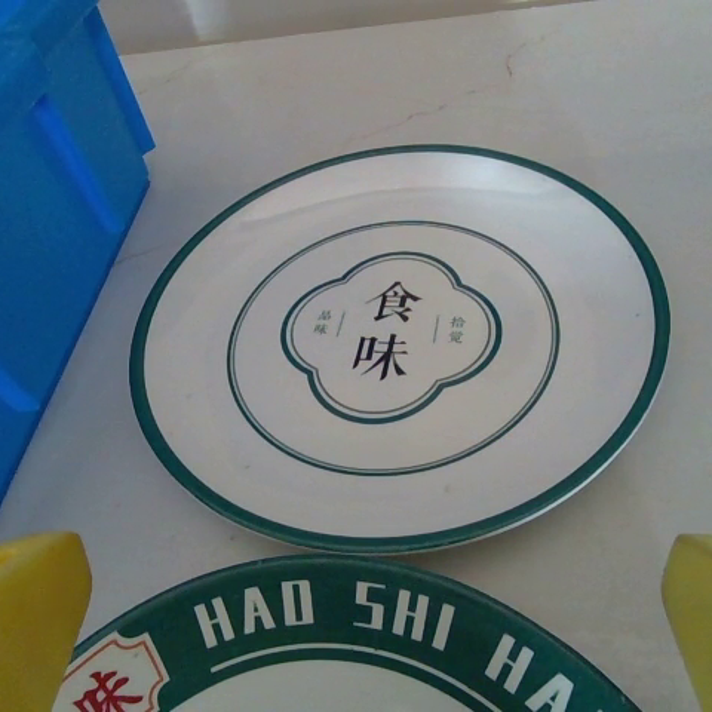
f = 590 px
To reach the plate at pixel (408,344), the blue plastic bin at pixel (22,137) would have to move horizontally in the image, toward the right.
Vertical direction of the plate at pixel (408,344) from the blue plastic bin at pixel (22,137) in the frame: down
